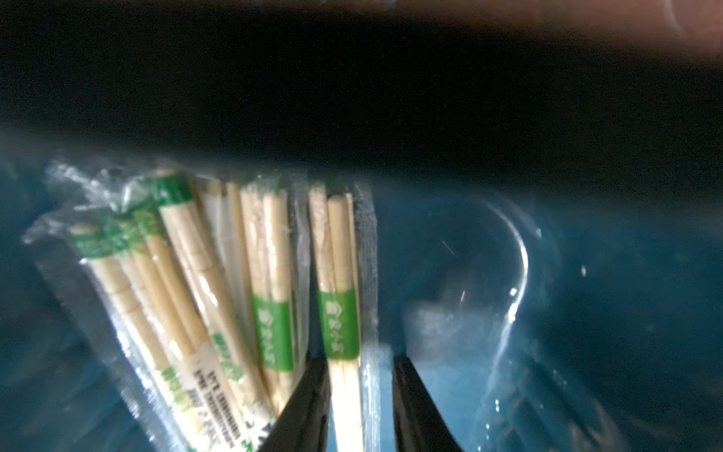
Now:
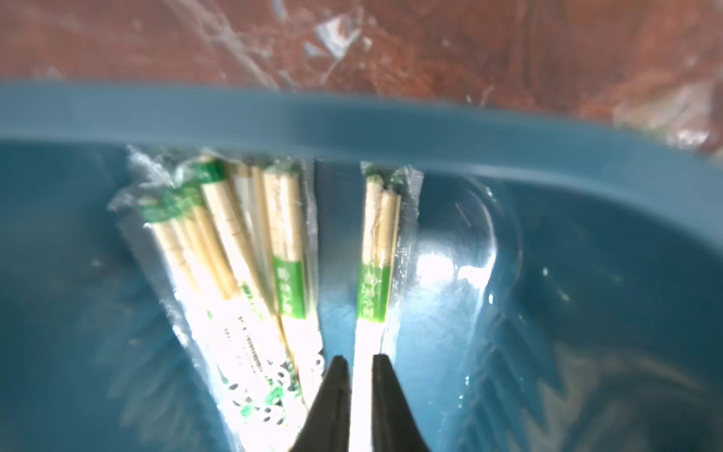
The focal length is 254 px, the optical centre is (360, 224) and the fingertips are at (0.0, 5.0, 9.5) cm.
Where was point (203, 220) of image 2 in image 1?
[160, 253]
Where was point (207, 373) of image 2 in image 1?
[167, 445]
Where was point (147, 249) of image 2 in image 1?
[81, 294]
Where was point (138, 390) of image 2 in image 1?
out of view
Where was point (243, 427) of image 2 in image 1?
out of view
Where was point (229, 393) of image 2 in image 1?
out of view
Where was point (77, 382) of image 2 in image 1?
out of view
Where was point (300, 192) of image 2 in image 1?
[288, 216]
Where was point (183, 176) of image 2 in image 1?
[132, 197]
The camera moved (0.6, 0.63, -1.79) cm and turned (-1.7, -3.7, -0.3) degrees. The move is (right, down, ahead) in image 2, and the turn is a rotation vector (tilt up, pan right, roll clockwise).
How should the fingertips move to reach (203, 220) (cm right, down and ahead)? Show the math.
Match in image 1: (160, 253)
Lens distortion: small, but non-square pixels can throw off triangulation
Depth by eye: about 9.2 cm
Right of the camera = (x - centre x) * depth / focal length = (203 - 360) * 9.2 / 254 = -5.7 cm
Down from the camera = (y - centre y) * depth / focal length = (220 - 224) * 9.2 / 254 = -0.1 cm
Offset = (right, down, depth) - fingertips = (-5.7, -0.1, 9.2) - (0.0, 5.0, 9.5) = (-5.7, -5.1, -0.3) cm
Is that point where the fingertips would close? no
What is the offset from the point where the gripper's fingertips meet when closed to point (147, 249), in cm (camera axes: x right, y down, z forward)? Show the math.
Match in image 1: (81, 294)
Lens distortion: small
Corrected for the turn = (81, 294) rotated by (1.7, 3.7, 0.3) degrees = (116, 280)
Disparity in x = 116 - 147 = -31 px
Pixels from centre = 116 - 360 = -244 px
Depth = (focal length * move right - pixels from centre * move ahead) / disparity = (254 * 0.6 - (-244) * (-1.79)) / (-31) = (152.4 - 436.76) / (-31) = -284.36 / (-31) = 9.2 cm
Right of the camera = (x - centre x) * depth / focal length = (147 - 360) * 9.2 / 254 = -7.7 cm
Down from the camera = (y - centre y) * depth / focal length = (249 - 224) * 9.2 / 254 = 0.9 cm
Offset = (right, down, depth) - fingertips = (-7.7, 0.9, 9.2) - (0.0, 5.0, 9.5) = (-7.7, -4.1, -0.3) cm
Is that point where the fingertips would close? no
